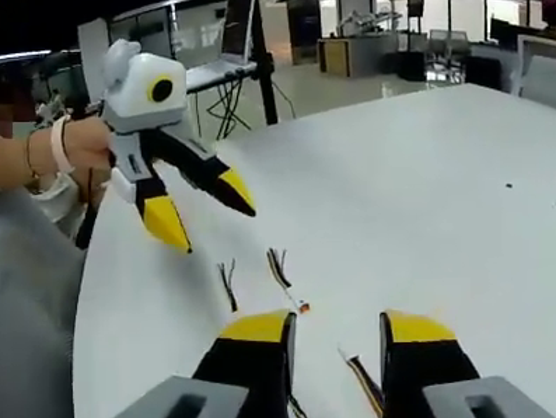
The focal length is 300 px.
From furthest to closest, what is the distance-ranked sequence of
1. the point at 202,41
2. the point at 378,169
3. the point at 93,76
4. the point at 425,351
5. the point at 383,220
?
the point at 202,41 > the point at 93,76 > the point at 378,169 > the point at 383,220 > the point at 425,351

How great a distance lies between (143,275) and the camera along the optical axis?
32.4 centimetres

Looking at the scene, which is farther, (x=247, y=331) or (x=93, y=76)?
(x=93, y=76)

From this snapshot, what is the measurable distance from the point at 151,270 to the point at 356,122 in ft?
1.680

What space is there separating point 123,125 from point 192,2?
622.0 cm

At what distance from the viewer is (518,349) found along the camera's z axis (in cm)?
15.7

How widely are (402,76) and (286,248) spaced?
4.954 m

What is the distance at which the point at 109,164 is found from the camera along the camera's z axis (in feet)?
0.805

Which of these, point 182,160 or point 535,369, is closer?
point 535,369

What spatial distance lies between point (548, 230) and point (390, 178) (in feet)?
0.781

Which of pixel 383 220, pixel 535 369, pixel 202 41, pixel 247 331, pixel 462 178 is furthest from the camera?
pixel 202 41

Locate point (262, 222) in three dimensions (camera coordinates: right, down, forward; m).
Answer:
(-0.020, 0.017, 0.373)

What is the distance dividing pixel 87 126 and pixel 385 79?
5.032m

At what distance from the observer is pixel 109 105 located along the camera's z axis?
226 mm

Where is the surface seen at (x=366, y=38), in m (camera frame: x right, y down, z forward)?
(1.441, -2.958, 4.325)

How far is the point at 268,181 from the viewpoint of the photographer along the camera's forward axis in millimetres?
458

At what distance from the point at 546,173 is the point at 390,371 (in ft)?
1.599

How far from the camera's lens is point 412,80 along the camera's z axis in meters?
4.119

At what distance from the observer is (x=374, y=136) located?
542 mm

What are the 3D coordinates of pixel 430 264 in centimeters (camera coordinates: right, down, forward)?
(14.9, 5.8, 26.1)

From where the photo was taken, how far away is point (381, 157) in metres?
0.461

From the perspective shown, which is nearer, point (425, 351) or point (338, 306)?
point (425, 351)

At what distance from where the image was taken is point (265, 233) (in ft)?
1.161
